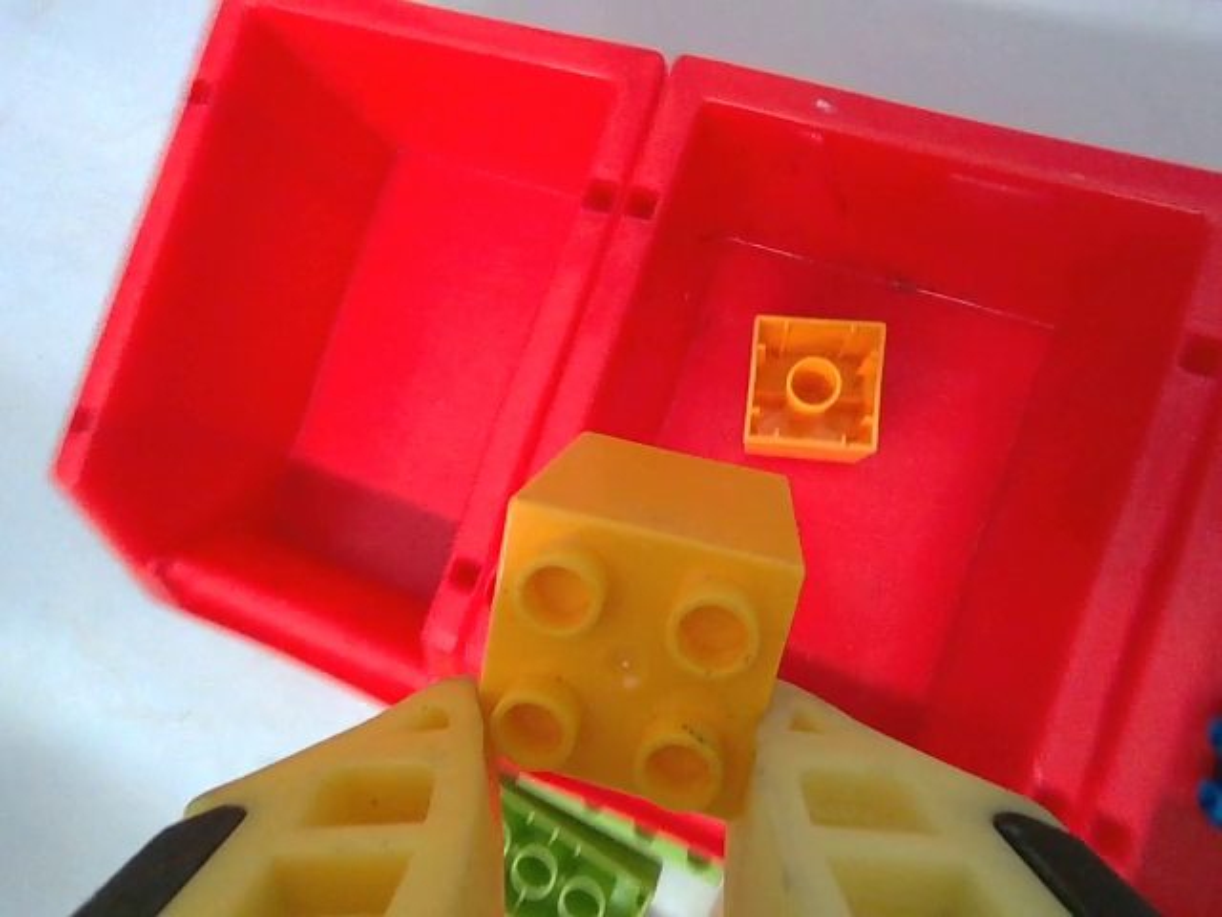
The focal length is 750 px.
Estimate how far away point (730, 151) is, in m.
0.176
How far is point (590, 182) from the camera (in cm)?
16.5
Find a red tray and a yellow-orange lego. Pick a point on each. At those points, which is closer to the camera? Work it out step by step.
Red tray: pixel (443, 243), depth ≈ 25.3 cm
Yellow-orange lego: pixel (652, 577), depth ≈ 7.7 cm
Comparison: 7.7 < 25.3
Closer to the camera: yellow-orange lego
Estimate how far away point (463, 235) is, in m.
0.252
